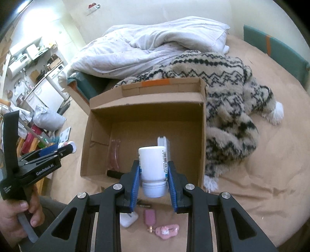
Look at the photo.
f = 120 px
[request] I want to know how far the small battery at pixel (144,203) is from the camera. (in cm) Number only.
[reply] 26.8
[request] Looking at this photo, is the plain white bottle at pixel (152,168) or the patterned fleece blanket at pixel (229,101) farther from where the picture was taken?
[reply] patterned fleece blanket
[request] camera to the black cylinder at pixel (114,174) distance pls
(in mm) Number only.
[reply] 321
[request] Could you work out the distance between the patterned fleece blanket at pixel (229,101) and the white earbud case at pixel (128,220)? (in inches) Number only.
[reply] 15.8
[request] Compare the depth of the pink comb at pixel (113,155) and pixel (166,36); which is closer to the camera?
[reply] pink comb at pixel (113,155)
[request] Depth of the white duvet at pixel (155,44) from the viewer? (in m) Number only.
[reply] 0.545
